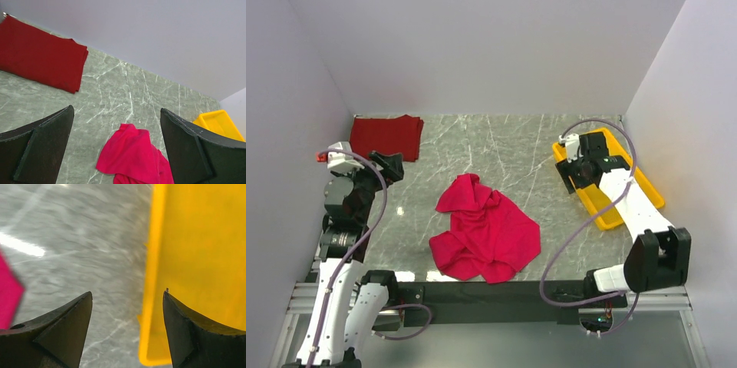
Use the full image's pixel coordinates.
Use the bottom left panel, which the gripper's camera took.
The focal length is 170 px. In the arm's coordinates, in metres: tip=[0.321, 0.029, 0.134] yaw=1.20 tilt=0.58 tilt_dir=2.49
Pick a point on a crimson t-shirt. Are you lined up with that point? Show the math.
Crimson t-shirt: at (3, 297)
Going straight down, the gripper lands at: (115, 261)
Offset right in the image ≈ -0.167 m
Offset up in the image ≈ -0.047 m
Image right, in the arm's axes = (cos(yaw), sin(yaw)) = (cos(1.20), sin(1.20)) = (0.362, 0.932)
Image up, in the arm's axes = (-sin(yaw), cos(yaw)) = (-0.932, 0.362)
Move = offset right × image right + offset up × image up = -0.167 × (0.362, 0.932) + (-0.047) × (-0.932, 0.362) = (-0.017, -0.173) m
Goal = tip + move = (0.321, 0.029) + (-0.017, -0.173) = (0.304, -0.144) m
Distance to move = √((-0.017)² + (-0.173)²) = 0.174 m
Lined up (within 0.02 m)? 0.174 ≥ 0.02, so no
